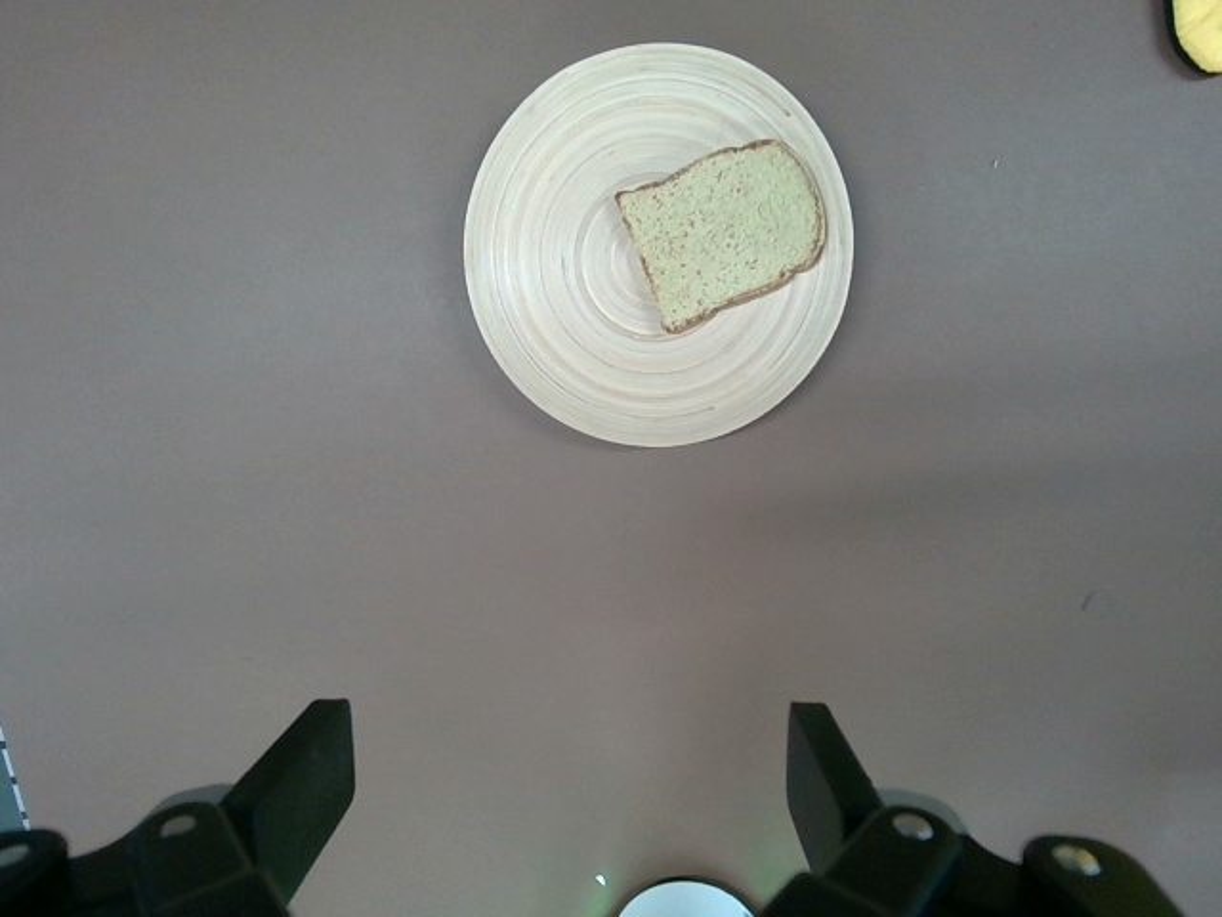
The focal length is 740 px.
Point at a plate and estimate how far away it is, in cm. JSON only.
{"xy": [566, 314], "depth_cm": 60.8}
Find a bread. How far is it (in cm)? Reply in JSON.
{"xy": [722, 230], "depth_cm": 57.0}
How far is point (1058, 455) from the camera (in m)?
0.618
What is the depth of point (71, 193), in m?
0.622
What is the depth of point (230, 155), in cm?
61.0
